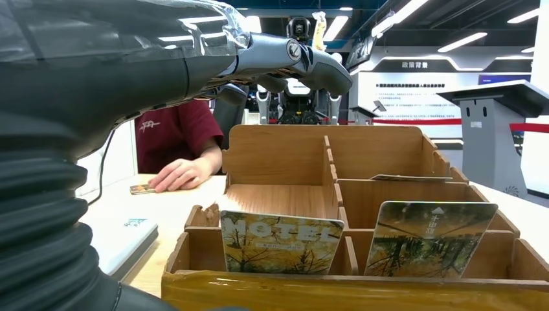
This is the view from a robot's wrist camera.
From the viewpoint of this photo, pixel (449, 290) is 127 millimetres away.
